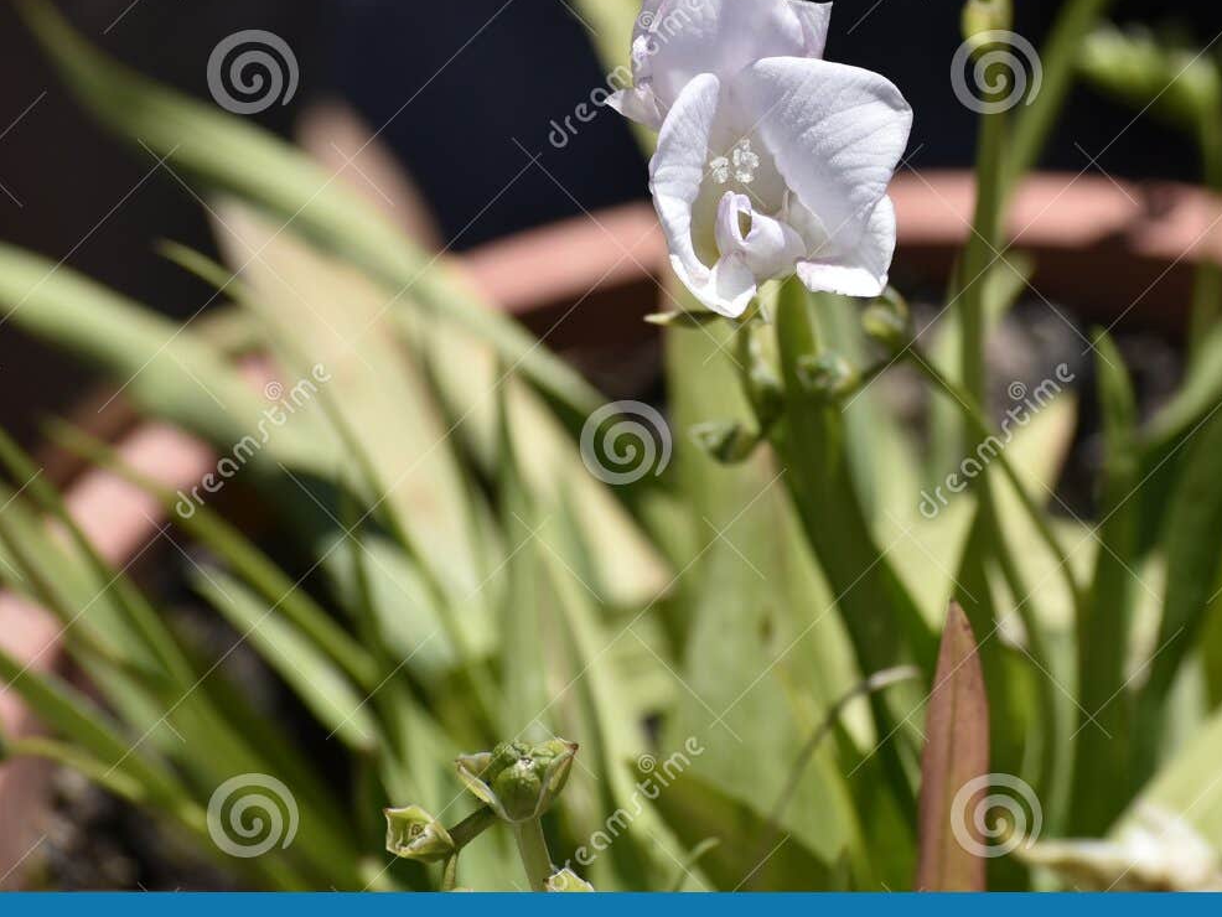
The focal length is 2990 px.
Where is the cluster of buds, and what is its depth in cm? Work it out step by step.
Pixel: (501, 802)
Opposite edges: (388, 849), (569, 778)
Size in the image = sqrt((569 - 388)^2 + (849 - 778)^2) = 194 px
Real size: about 2.5 cm
Depth = focal length * real size / size in the image = 2990 * 2.5 / 194 = 38.5 cm
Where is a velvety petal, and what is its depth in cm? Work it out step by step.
Pixel: (685, 180)
Opposite edges: (683, 283), (692, 82)
Size in the image = sqrt((692 - 683)^2 + (283 - 82)^2) = 201 px
Real size: about 2.4 cm
Depth = focal length * real size / size in the image = 2990 * 2.4 / 201 = 35.7 cm
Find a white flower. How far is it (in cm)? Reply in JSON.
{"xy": [761, 140], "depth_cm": 37.5}
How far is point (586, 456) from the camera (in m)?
0.577
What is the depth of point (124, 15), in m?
0.664
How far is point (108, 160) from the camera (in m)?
0.684
